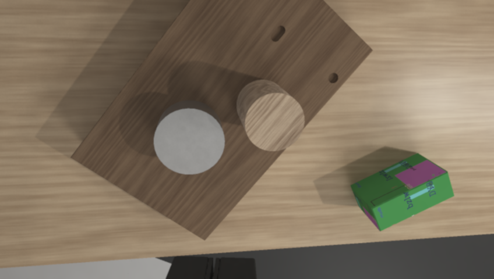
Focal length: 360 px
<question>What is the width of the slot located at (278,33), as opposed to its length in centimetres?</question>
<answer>0.7 cm</answer>
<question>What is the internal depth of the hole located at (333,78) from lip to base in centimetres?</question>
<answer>0.3 cm</answer>
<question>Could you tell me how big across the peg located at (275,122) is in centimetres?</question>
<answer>3.8 cm</answer>
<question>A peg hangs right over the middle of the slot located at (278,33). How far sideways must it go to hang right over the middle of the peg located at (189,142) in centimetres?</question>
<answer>9.5 cm</answer>
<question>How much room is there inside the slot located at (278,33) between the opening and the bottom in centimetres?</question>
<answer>0.3 cm</answer>
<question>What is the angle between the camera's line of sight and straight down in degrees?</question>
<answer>21°</answer>
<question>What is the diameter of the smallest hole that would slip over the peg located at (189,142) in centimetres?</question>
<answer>4.8 cm</answer>
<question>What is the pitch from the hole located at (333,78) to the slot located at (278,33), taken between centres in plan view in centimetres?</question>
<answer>5.4 cm</answer>
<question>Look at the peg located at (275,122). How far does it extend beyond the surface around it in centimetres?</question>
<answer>4.8 cm</answer>
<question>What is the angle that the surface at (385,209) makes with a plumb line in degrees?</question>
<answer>90°</answer>
